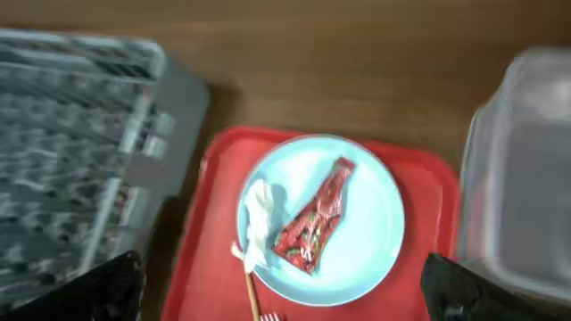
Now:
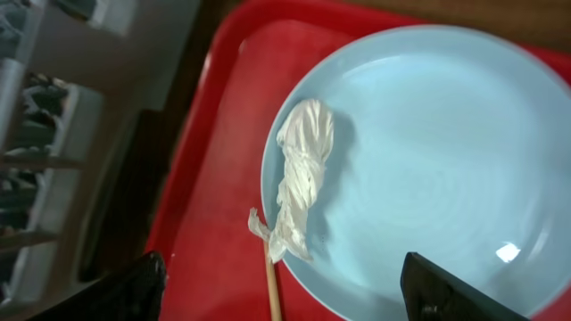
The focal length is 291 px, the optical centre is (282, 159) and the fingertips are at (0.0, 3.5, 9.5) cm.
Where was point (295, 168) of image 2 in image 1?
[255, 218]
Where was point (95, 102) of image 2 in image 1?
[146, 194]
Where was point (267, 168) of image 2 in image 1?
[240, 219]
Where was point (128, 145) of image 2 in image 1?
[159, 219]
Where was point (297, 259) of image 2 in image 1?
[262, 269]
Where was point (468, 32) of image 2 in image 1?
[334, 136]
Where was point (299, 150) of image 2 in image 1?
[255, 208]
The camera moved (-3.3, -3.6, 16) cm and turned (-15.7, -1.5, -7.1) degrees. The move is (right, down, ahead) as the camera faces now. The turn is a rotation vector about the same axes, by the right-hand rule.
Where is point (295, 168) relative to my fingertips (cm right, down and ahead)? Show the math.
Match in image 1: (255, 218)
Lens distortion: small
With the camera's turn undone = (255, 218) rotated by (15.7, 1.5, 7.1) degrees = (261, 134)
Disparity in x = 261 − 295 = -34 px
Pixels from centre = 261 − 282 = -21 px
Depth = (focal length × move right − pixels from centre × move ahead) / disparity = (291 × (-3.3) − (-21) × 16) / (-34) = (-960.3 − (-336)) / (-34) = -624.3 / (-34) = 18.4 cm
Right of the camera = (x − centre x) × depth / focal length = (295 − 282) × 18.4 / 291 = 0.8 cm
Down from the camera = (y − centre y) × depth / focal length = (168 − 159) × 18.4 / 291 = 0.6 cm
Offset = (right, down, depth) − fingertips = (0.8, 0.6, 18.4) − (0.0, 3.5, 9.5) = (0.8, -2.9, 8.9) cm
Between the fingers? no
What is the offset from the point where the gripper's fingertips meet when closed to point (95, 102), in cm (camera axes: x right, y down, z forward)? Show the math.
Match in image 1: (146, 194)
Lens distortion: small
With the camera's turn undone = (146, 194) rotated by (15.7, 1.5, 7.1) degrees = (155, 97)
Disparity in x = 155 − 95 = 60 px
Pixels from centre = 155 − 282 = -127 px
Depth = (focal length × move right − pixels from centre × move ahead) / disparity = (291 × (-3.3) − (-127) × 16) / 60 = (-960.3 − (-2032)) / 60 = 1071.7 / 60 = 17.9 cm
Right of the camera ≈ -11.7 cm
Down from the camera ≈ -3.6 cm
Offset = (right, down, depth) − fingertips = (-11.7, -3.6, 17.9) − (0.0, 3.5, 9.5) = (-11.7, -7.1, 8.4) cm
Between the fingers? no
